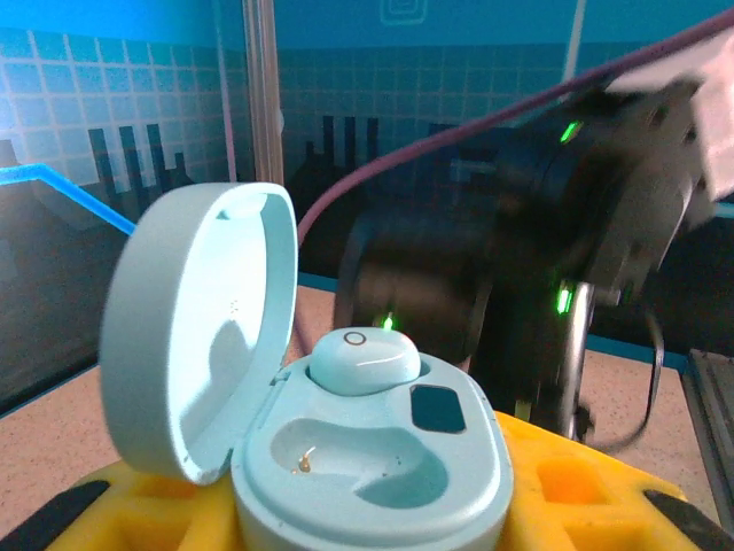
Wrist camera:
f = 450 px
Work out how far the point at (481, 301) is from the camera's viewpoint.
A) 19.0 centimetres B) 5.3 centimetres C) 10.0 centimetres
A)
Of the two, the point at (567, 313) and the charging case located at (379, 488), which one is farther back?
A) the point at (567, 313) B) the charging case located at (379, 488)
A)
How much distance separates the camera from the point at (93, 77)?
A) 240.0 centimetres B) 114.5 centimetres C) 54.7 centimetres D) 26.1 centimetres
C)
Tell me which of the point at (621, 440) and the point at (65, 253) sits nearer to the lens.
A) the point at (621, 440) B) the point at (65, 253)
A)
